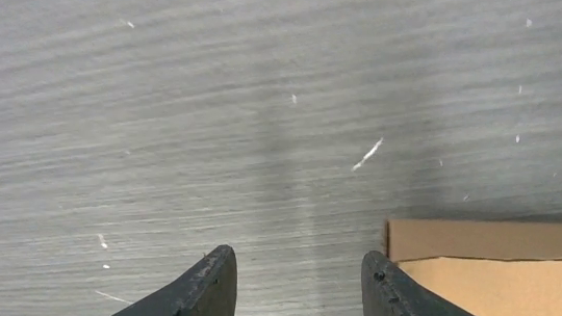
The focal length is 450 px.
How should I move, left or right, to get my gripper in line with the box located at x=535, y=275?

Looks like right.

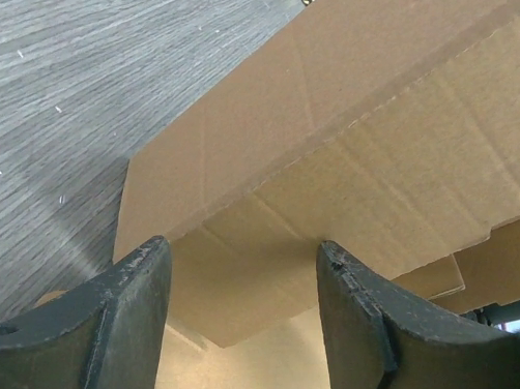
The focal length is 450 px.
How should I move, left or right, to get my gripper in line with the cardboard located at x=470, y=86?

Looks like right.

